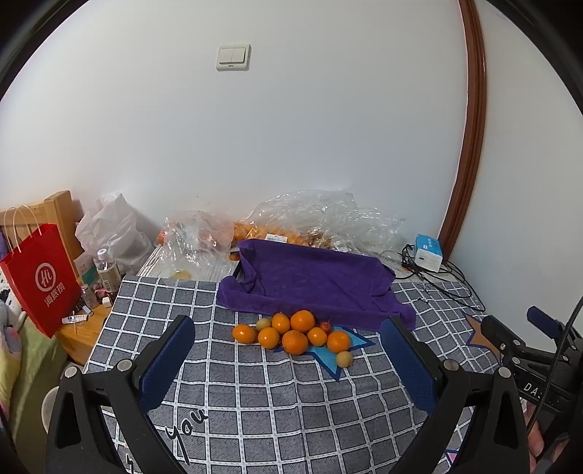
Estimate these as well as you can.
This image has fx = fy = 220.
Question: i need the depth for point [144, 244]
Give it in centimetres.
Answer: Roughly 59.0 centimetres.

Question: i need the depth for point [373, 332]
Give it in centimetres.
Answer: Roughly 37.4 centimetres.

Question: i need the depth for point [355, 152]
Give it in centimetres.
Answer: Roughly 57.7 centimetres.

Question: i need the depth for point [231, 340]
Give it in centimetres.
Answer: Roughly 33.1 centimetres.

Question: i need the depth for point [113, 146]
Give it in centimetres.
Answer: Roughly 49.2 centimetres.

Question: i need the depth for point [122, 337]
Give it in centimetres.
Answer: Roughly 27.9 centimetres.

